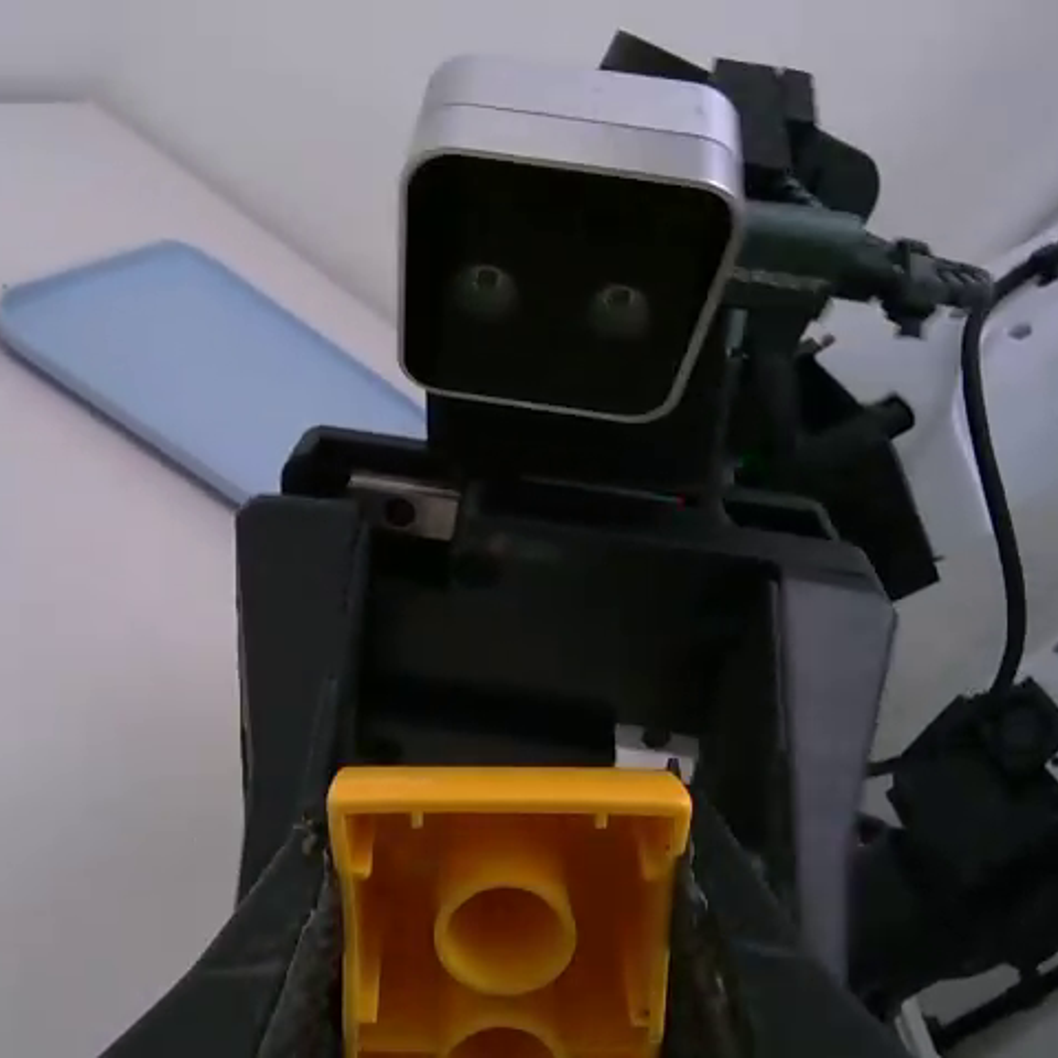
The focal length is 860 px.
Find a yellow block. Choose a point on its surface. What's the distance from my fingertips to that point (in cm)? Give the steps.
Where the fingertips would meet: pixel (466, 849), depth ≈ 9.5 cm
Yellow block: pixel (571, 860), depth ≈ 7.9 cm
Ahead = object depth − fingertip depth = 7.9 − 9.5 = -1.6 cm
Right of the fingertips ≈ 1.0 cm
Down from the fingertips ≈ -0.5 cm
Total distance = √(ahead² + right² + down²) = √((-1.6)² + 1.0² + (-0.5)²) = 2.0 cm
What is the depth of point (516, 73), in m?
0.111
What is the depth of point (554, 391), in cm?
12.9
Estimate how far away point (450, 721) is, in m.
0.165
